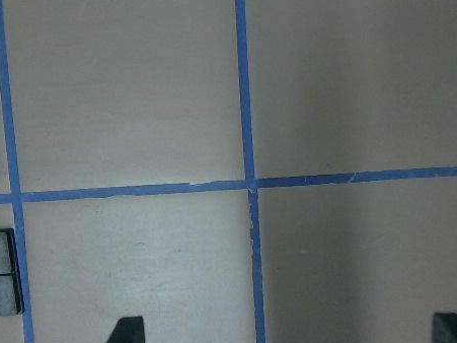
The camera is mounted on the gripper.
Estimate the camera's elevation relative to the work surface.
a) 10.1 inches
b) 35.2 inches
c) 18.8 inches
c)
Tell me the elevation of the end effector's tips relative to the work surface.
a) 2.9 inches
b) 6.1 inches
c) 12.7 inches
c)
